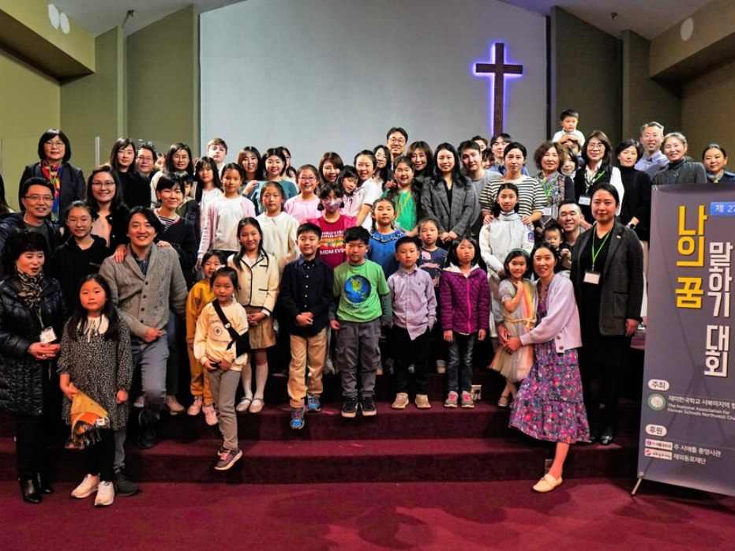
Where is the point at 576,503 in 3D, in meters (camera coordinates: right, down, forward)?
(1.14, 1.24, 3.21)

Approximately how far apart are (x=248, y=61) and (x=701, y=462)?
25.3 ft

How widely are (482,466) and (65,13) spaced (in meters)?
7.63

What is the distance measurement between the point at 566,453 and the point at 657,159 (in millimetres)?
3448

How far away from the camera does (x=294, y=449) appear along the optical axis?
3571 mm

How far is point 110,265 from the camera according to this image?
3.40m

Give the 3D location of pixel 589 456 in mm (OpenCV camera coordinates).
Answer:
(1345, 1099, 3569)

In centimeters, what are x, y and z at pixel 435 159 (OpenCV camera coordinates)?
(54, -92, 464)

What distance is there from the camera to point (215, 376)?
134 inches

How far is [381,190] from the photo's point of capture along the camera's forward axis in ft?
15.6

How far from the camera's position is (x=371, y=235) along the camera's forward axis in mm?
4313

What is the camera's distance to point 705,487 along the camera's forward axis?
3184mm

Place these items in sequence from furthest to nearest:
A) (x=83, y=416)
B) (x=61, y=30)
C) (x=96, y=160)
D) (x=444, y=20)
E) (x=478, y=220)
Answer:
(x=444, y=20)
(x=61, y=30)
(x=96, y=160)
(x=478, y=220)
(x=83, y=416)

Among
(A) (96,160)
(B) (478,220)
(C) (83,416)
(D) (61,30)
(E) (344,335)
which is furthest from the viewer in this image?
(D) (61,30)

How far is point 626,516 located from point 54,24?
26.2 ft

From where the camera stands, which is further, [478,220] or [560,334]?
[478,220]

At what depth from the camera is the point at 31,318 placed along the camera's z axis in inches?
123

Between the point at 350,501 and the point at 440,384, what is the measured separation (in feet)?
3.88

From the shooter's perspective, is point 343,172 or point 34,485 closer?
point 34,485

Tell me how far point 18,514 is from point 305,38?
7452 mm

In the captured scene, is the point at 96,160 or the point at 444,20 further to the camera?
the point at 444,20

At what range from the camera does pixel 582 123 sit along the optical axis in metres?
8.97

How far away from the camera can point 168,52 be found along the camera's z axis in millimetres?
8541
